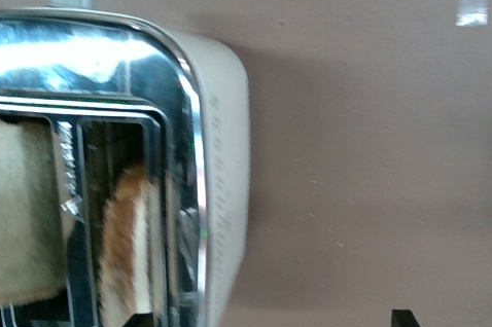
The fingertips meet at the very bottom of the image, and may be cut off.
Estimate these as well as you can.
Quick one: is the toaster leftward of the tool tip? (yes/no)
yes
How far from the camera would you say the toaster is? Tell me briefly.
8.2 inches.
